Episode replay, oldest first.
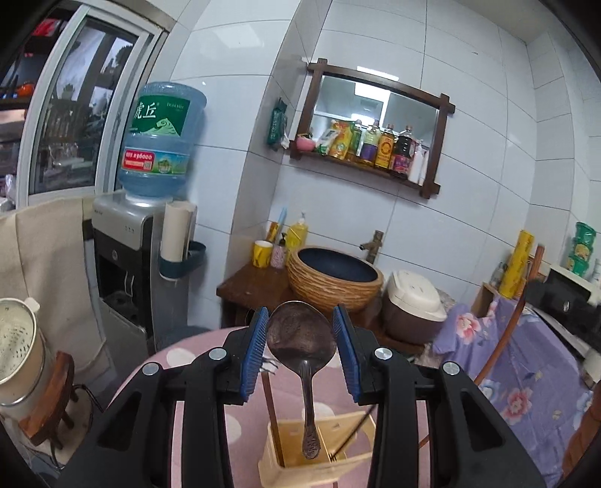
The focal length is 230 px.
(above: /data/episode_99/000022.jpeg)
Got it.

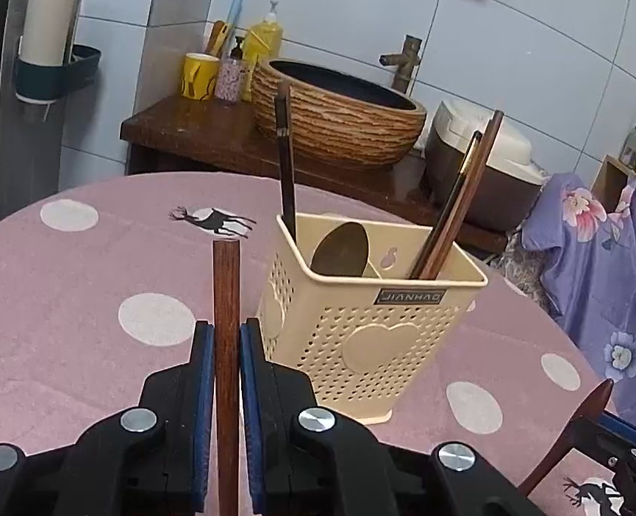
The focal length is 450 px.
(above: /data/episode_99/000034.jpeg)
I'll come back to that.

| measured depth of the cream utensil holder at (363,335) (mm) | 281 |
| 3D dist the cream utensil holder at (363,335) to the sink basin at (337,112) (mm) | 581 |
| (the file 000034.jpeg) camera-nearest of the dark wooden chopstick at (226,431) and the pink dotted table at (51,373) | dark wooden chopstick |
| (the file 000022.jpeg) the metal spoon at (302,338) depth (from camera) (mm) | 112 |
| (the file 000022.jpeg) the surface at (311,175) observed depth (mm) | 1078 |
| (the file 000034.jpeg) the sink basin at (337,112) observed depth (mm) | 775 |
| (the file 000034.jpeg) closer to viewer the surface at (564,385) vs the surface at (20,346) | surface at (20,346) |
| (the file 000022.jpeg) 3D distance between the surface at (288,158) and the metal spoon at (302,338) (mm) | 1093 |
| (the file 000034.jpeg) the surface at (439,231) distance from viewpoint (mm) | 338 |
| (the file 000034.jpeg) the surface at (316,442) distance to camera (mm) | 73 |
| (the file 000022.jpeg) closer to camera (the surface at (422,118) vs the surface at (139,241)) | surface at (139,241) |
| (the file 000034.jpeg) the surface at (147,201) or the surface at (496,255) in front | surface at (147,201) |
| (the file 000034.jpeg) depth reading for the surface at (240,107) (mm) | 1037 |
